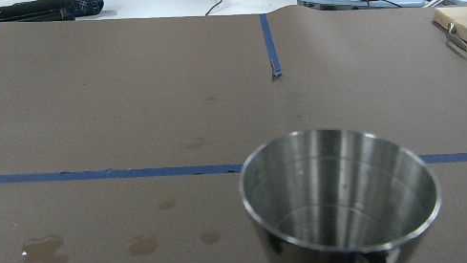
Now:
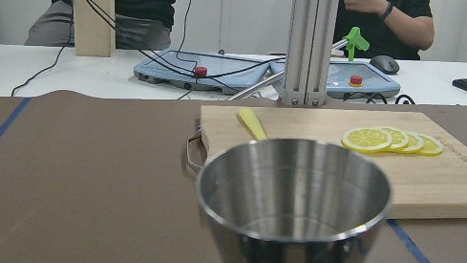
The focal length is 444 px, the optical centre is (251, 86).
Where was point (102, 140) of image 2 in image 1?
[361, 40]
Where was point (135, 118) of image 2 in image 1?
[372, 23]
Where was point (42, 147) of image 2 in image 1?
[316, 47]
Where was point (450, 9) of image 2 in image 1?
out of view
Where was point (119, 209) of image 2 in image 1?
[436, 85]
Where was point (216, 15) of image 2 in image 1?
out of view
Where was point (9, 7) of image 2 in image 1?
out of view
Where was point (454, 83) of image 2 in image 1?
out of view
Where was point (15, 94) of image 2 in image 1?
hidden
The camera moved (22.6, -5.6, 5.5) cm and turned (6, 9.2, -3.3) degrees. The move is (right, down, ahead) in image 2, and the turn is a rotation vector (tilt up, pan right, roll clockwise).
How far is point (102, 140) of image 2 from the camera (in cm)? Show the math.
In image 1: (361, 40)
Lens distortion: small
With the camera's turn undone = (361, 40) rotated by (-6, -9.2, 3.3) degrees = (288, 92)
Shift in x = 288 - 102 = 186 px
Pixels from centre = 288 - 251 = 37 px
Depth = (focal length * move right - pixels from centre * move ahead) / shift = (444 * 22.6 - 37 * 5.5) / 186 = (10034.4 - 203.5) / 186 = 9830.9 / 186 = 52.9 cm
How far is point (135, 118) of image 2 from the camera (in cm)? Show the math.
In image 1: (372, 23)
Lens distortion: small
With the camera's turn undone = (372, 23) rotated by (-6, -9.2, 3.3) degrees = (299, 76)
Shift in x = 299 - 135 = 164 px
Pixels from centre = 299 - 251 = 48 px
Depth = (focal length * move right - pixels from centre * move ahead) / shift = (444 * 22.6 - 48 * 5.5) / 164 = (10034.4 - 264) / 164 = 9770.4 / 164 = 59.6 cm
